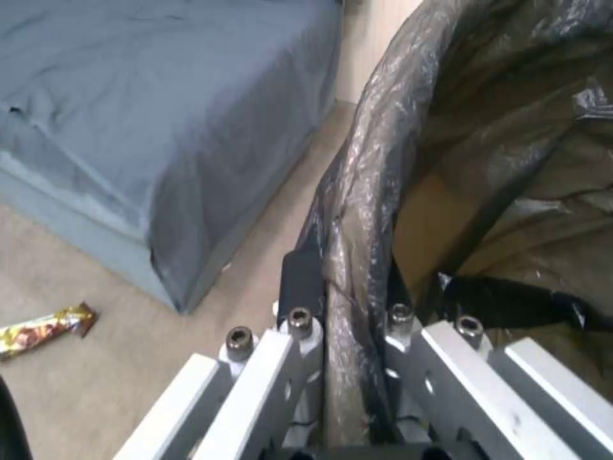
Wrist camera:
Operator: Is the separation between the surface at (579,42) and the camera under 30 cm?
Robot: Yep
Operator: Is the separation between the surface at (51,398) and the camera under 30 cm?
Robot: Nope
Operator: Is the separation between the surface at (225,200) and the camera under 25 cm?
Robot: Nope
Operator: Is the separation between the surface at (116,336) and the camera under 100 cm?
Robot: Yep
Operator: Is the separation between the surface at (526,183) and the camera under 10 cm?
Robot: Nope
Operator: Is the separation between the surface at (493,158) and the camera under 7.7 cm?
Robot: Nope
